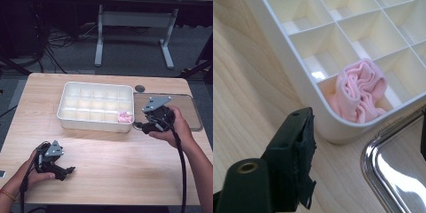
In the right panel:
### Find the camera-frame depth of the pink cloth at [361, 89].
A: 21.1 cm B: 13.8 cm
A

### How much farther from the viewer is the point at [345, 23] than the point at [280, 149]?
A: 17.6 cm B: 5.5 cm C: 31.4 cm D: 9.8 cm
A

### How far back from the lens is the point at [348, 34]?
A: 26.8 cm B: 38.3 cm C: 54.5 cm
A

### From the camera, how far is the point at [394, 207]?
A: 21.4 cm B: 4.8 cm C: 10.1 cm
A

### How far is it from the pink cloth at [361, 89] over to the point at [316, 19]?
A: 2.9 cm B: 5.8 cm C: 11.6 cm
C

